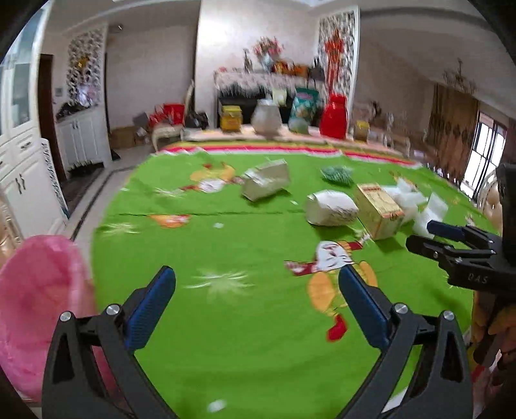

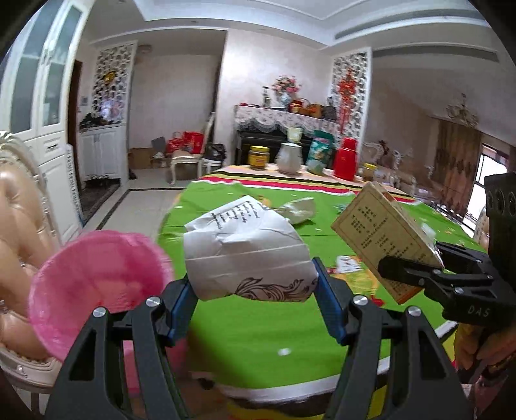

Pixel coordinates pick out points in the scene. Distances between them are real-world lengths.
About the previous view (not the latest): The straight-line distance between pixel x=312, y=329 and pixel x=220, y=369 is 0.094m.
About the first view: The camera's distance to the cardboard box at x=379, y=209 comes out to 0.268m.
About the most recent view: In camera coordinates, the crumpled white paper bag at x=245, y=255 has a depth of 0.096m.
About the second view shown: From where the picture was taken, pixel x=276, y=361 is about 0.172m away.
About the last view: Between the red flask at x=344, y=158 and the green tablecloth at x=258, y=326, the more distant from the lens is the red flask.
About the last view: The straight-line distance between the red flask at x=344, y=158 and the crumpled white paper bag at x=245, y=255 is 1.078m.
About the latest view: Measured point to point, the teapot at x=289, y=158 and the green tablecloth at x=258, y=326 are 0.806m apart.
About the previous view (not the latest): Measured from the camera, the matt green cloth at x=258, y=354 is 0.143m away.
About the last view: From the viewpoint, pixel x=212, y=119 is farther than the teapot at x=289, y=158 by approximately 1.755m.
